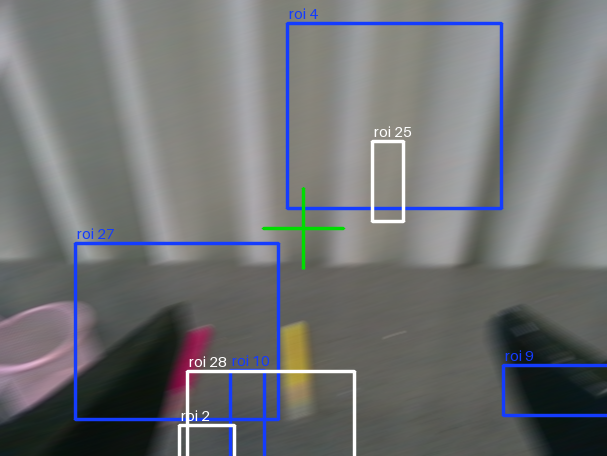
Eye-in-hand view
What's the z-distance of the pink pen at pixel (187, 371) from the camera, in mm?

Roughly 437 mm

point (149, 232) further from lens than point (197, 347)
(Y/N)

Y

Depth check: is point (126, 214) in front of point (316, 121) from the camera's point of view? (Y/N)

N

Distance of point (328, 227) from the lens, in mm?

Roughly 635 mm

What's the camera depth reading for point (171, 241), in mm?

Roughly 632 mm

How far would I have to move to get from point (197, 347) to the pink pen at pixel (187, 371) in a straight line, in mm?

Roughly 40 mm

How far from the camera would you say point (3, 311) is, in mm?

Roughly 548 mm

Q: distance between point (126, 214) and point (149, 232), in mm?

Roughly 49 mm

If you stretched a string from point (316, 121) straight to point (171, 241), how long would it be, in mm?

Roughly 309 mm

